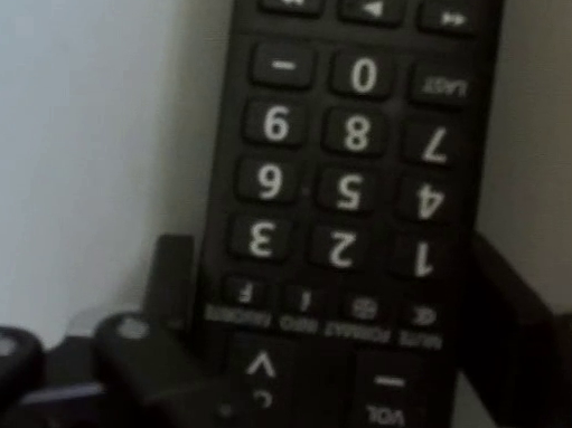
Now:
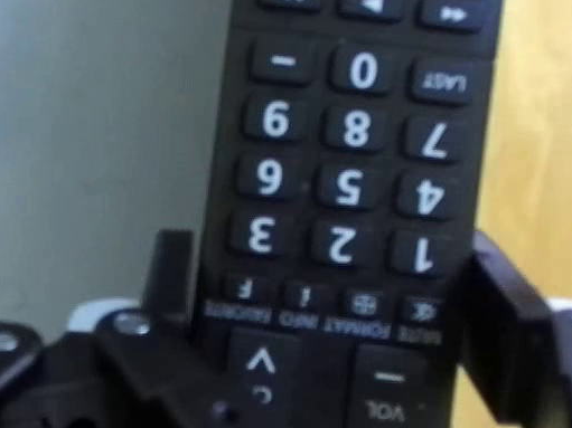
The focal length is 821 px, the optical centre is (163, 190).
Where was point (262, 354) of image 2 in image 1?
moved
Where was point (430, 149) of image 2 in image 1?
moved
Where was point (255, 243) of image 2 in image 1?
moved
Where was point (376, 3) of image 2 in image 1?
moved
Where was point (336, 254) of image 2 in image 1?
moved
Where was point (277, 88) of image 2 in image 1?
moved
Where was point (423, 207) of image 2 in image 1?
moved
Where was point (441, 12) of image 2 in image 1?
moved
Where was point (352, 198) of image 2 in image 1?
moved
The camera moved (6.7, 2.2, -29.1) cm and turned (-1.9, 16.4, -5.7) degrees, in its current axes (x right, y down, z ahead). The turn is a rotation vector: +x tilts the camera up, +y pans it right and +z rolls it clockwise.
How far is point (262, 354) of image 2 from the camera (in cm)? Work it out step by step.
Match in image 1: it moved, so can't triangulate
Depth ≈ 15.2 cm
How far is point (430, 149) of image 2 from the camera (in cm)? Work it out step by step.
Match in image 1: it moved, so can't triangulate
Depth ≈ 15.1 cm
